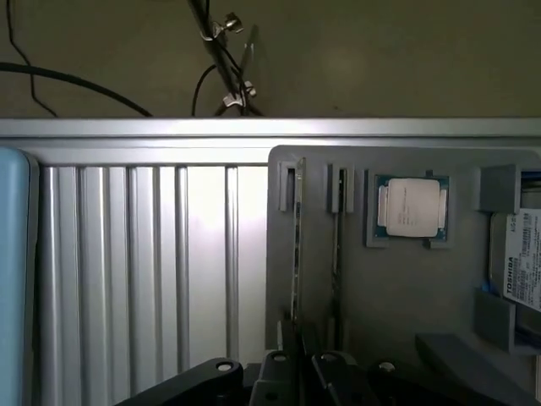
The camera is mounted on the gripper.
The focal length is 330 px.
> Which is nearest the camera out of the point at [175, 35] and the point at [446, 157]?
point at [446, 157]
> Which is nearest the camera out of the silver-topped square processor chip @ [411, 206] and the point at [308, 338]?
point at [308, 338]
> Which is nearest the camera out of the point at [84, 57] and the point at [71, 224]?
point at [71, 224]
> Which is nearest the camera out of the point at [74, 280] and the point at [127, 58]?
point at [74, 280]
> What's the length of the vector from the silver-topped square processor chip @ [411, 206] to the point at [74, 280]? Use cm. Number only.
27
